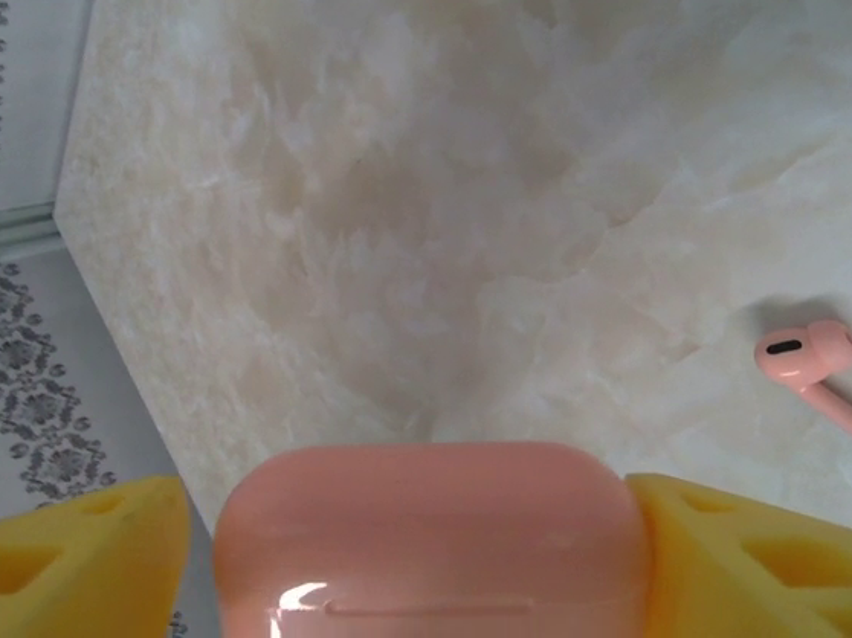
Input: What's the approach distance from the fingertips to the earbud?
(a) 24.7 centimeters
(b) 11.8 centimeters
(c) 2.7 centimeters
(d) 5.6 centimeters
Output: (d) 5.6 centimeters
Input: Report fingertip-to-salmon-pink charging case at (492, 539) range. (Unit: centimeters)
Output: 2.2 centimeters
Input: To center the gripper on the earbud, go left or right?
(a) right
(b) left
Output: (a) right
